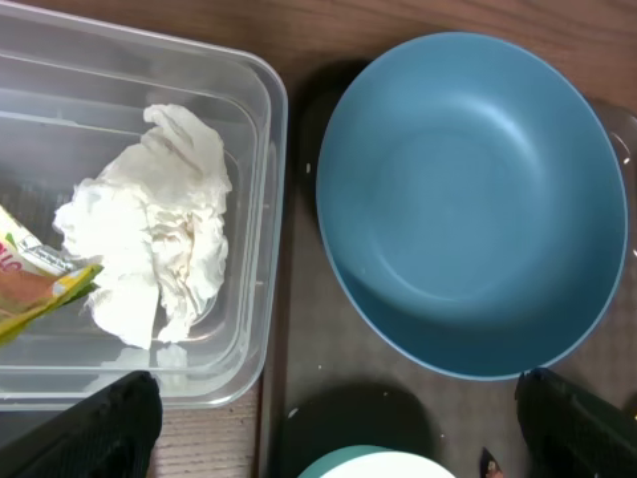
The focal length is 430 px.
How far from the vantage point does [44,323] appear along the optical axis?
0.735 ft

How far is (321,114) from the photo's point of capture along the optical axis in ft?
0.916

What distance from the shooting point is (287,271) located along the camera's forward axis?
10.30 inches

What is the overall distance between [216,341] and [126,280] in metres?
0.068

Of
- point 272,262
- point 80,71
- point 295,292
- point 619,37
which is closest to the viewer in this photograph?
point 272,262

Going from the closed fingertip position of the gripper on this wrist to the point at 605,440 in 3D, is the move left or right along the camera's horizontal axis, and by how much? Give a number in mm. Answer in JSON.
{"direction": "right", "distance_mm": 43}

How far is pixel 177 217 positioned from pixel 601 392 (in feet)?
1.027

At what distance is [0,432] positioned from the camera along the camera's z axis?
22.2 centimetres

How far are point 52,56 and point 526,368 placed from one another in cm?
27.3

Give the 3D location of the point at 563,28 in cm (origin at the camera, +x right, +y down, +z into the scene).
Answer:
(19.6, -16.9, 33.5)

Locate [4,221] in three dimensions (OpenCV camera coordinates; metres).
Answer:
(-0.148, -0.008, 0.208)

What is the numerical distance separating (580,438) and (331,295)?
0.648 ft

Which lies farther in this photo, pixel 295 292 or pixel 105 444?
pixel 295 292

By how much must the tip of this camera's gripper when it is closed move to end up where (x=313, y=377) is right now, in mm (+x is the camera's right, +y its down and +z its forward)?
(-6, 49, 163)

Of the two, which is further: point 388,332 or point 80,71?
point 388,332

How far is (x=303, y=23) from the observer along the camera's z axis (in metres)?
0.287

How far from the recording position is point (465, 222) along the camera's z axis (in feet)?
0.952

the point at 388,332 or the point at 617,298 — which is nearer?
the point at 388,332

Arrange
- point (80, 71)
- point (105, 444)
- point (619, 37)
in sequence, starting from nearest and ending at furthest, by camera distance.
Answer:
point (105, 444)
point (80, 71)
point (619, 37)

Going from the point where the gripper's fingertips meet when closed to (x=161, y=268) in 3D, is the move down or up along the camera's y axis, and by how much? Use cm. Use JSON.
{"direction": "up", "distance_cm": 2.0}

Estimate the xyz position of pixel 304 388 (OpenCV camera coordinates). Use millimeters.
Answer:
(-8, 89, 256)

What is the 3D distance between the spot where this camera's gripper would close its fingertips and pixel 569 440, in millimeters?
47

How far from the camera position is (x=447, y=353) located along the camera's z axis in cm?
24.7

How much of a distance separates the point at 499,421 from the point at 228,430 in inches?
6.93

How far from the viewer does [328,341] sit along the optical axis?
262 millimetres

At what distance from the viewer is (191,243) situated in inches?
8.49
